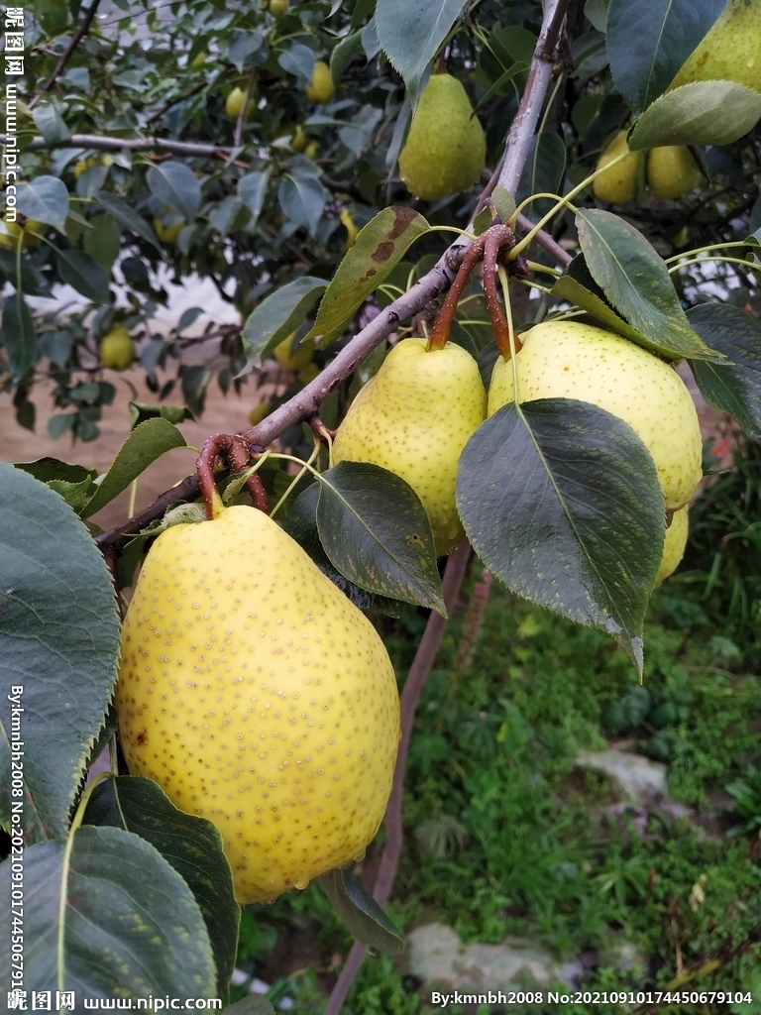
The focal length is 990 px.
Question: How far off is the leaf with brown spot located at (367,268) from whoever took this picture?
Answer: Approx. 0.346 meters

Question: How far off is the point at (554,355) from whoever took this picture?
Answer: Approx. 0.356 meters

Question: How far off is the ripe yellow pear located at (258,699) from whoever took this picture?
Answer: Approx. 0.295 meters

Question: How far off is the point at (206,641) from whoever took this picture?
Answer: Approx. 0.304 meters

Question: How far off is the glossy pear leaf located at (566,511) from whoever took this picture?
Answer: Approx. 0.314 meters

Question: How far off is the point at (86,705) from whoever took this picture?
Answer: Approx. 0.275 meters

